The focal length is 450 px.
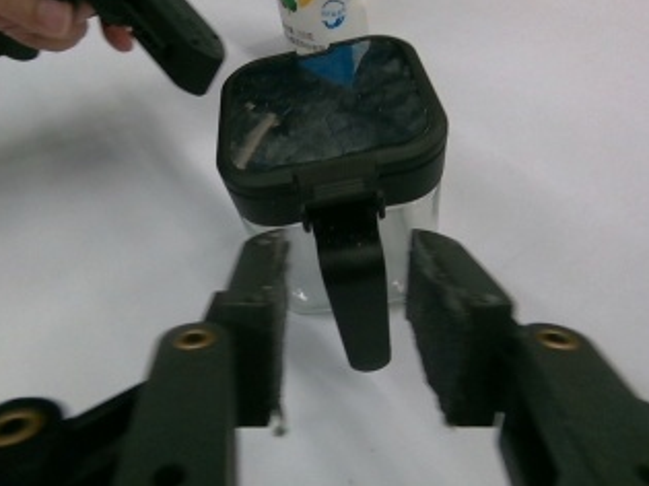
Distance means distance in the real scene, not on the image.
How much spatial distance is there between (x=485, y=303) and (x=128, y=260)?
21.1cm

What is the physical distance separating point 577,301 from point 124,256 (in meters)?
0.22

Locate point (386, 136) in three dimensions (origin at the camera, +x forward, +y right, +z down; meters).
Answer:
(0.128, 0.017, -0.030)

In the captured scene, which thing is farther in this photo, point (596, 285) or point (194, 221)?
point (194, 221)

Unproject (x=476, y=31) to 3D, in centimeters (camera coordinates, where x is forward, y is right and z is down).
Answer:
(32.2, 10.9, -15.1)

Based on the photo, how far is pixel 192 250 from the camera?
235 millimetres

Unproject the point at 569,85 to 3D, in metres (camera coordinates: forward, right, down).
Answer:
(0.269, 0.146, -0.094)

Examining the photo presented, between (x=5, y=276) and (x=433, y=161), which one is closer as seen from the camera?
(x=433, y=161)

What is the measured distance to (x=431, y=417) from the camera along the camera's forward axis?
6.56 inches

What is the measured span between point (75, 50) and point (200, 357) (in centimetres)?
44.8

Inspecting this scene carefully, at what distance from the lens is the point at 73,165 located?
0.30m

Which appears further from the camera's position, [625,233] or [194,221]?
[194,221]

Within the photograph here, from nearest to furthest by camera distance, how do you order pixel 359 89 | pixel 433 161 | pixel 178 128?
pixel 433 161 < pixel 359 89 < pixel 178 128

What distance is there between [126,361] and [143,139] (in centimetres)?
16.6

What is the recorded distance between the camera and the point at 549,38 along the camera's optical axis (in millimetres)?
303

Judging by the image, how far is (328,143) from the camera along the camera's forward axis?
0.13 meters

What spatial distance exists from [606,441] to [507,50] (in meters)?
0.31

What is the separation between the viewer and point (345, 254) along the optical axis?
9.6 cm

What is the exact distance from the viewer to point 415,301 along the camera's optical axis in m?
0.09

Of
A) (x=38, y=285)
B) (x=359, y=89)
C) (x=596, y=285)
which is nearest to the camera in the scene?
(x=359, y=89)

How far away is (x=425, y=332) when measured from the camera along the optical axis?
88 mm

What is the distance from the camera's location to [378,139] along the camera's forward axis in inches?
5.11

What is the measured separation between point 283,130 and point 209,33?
81 millimetres
